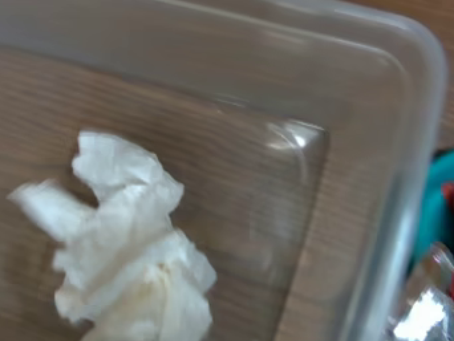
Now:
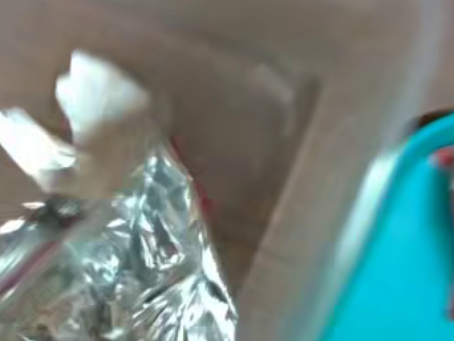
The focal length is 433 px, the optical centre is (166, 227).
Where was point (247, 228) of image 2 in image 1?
[275, 274]
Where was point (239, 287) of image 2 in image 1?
[275, 332]
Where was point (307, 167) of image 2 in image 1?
[326, 211]
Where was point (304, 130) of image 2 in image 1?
[319, 177]
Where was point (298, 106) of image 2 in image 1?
[310, 156]
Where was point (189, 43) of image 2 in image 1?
[203, 107]
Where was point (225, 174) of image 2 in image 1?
[248, 224]
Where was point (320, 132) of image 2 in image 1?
[334, 177]
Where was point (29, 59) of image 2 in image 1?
[55, 132]
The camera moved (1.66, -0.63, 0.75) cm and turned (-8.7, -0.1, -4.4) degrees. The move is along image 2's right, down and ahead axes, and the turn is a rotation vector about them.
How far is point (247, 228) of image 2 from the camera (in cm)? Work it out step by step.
In image 1: (275, 274)
Lens distortion: small
Without the rotation = (275, 274) rotated by (8.7, 0.1, 4.4) degrees = (274, 216)
Disparity in x = 274 − 247 = 27 px
Pixels from centre = 274 − 166 = 108 px
Depth = (focal length × move right − pixels from centre × move ahead) / disparity = (433 × 1.66 − 108 × 0.75) / 27 = (718.78 − 81) / 27 = 637.78 / 27 = 23.6 cm
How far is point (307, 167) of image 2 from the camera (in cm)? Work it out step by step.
In image 1: (326, 211)
Lens distortion: small
Without the rotation = (326, 211) rotated by (8.7, 0.1, 4.4) degrees = (333, 157)
Disparity in x = 333 − 307 = 26 px
Pixels from centre = 333 − 166 = 167 px
Depth = (focal length × move right − pixels from centre × move ahead) / disparity = (433 × 1.66 − 167 × 0.75) / 26 = (718.78 − 125.25) / 26 = 593.53 / 26 = 22.8 cm
